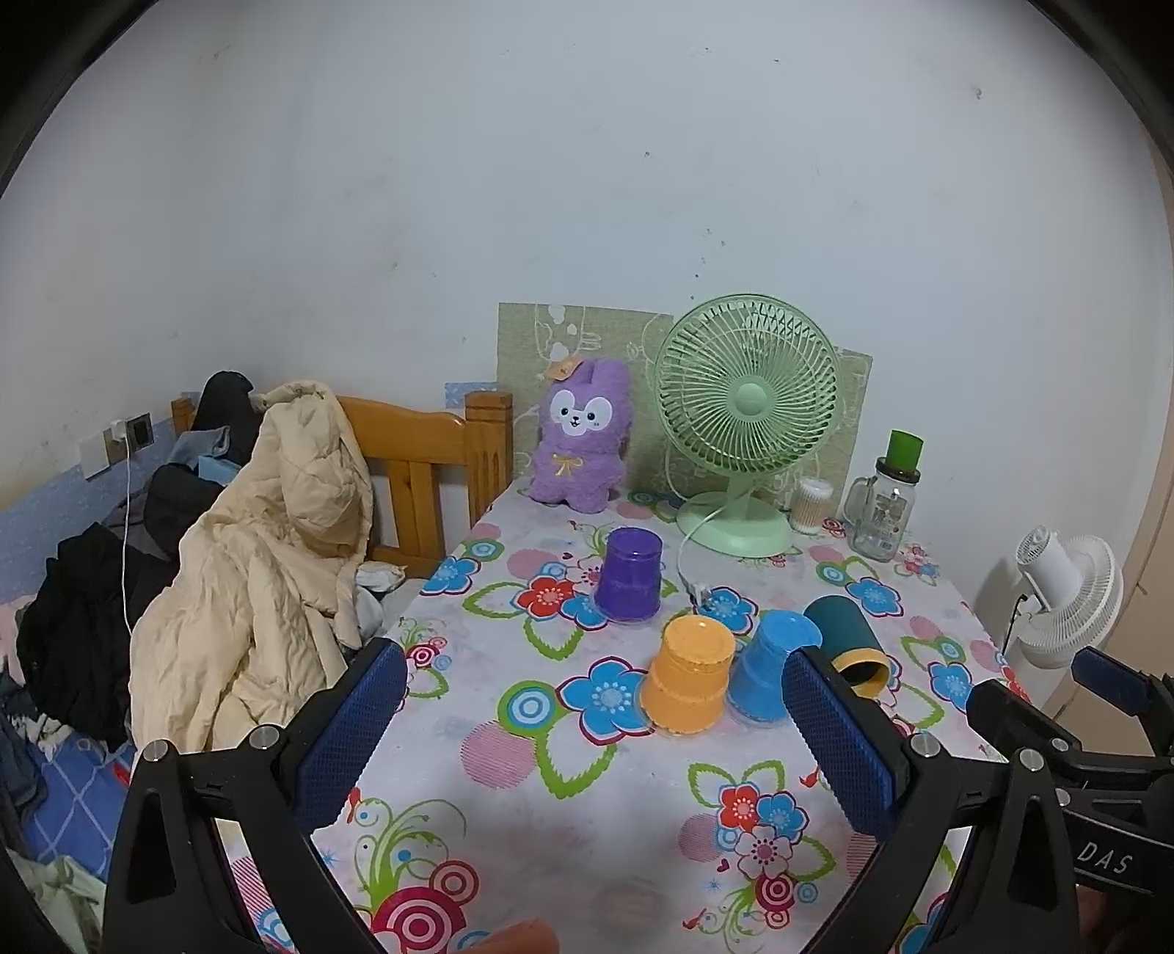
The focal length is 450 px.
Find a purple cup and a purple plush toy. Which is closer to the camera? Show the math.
Purple cup: at (625, 594), depth ≈ 42.5 cm
Purple plush toy: at (585, 415), depth ≈ 62.8 cm
Comparison: 42.5 < 62.8
Closer to the camera: purple cup
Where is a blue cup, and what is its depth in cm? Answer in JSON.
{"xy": [756, 677], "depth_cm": 31.5}
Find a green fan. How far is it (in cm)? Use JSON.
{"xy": [748, 376], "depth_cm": 44.1}
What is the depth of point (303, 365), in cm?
73.2
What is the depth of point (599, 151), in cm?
52.2
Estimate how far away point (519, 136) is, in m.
0.520
